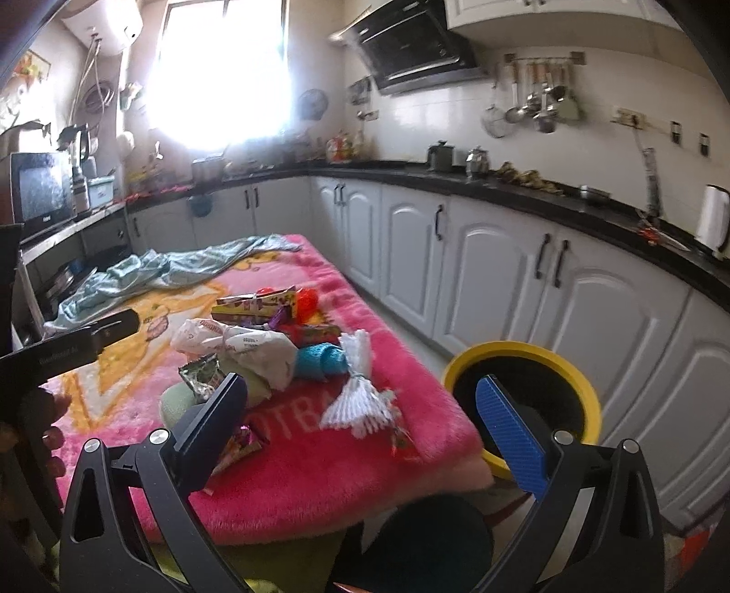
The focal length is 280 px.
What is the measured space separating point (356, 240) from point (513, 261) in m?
0.931

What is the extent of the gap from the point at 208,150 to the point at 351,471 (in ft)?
7.530

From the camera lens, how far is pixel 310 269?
621mm

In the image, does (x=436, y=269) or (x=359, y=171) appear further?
(x=359, y=171)

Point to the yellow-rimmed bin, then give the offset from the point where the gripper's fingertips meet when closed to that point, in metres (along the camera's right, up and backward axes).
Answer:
[520,365], offset (0.289, -0.084, -0.316)

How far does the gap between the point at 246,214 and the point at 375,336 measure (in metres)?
1.583

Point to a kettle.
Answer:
(714,215)

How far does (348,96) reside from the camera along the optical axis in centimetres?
201.4

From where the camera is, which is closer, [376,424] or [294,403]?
[376,424]

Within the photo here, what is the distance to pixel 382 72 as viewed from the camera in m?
1.427

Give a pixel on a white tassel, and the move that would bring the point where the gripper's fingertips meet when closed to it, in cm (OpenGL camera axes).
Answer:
(361, 402), offset (-0.2, -6.3, -13.1)

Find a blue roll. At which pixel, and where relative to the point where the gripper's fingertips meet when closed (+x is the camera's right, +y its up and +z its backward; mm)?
[324,361], offset (-43, -32, -176)

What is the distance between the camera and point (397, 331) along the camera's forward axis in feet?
4.431

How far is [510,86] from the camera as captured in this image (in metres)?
0.902

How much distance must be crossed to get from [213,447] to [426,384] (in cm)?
27.5

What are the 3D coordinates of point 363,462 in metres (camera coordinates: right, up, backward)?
(0.001, -0.150, -0.227)

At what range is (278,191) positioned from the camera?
5.592 feet

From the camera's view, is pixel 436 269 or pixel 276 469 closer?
pixel 276 469

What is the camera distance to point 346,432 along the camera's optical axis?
0.855 feet

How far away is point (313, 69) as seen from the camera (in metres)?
1.811

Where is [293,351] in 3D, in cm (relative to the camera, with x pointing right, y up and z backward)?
(-7.4, -5.5, -29.0)
